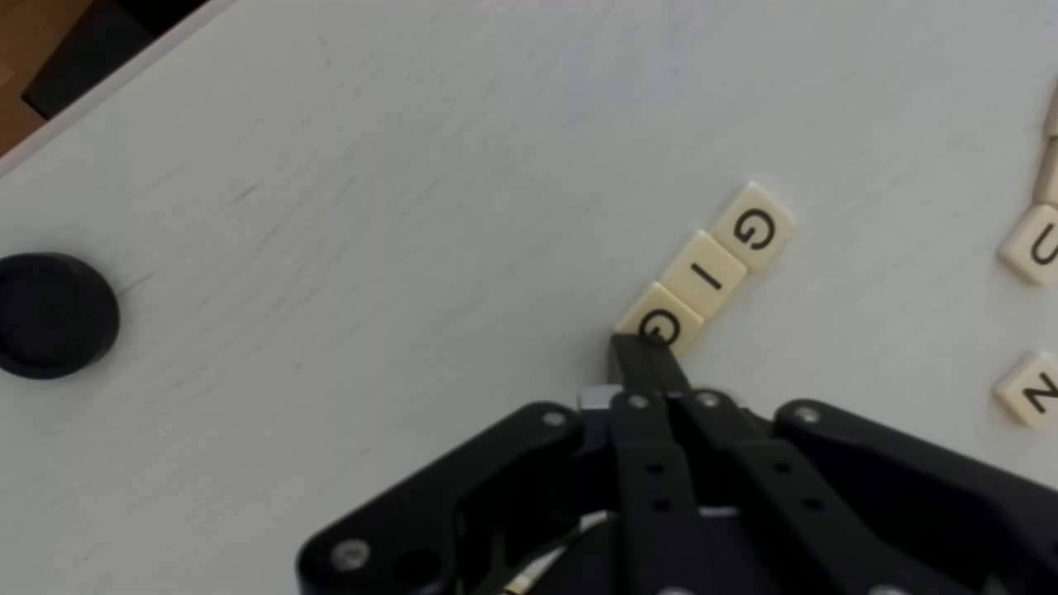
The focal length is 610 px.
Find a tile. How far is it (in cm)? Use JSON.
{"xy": [703, 275], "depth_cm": 17.2}
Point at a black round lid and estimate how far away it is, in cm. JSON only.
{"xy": [56, 296], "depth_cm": 14.9}
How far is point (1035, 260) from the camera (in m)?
0.18
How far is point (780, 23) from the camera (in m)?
0.16
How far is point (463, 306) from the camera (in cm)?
16.5
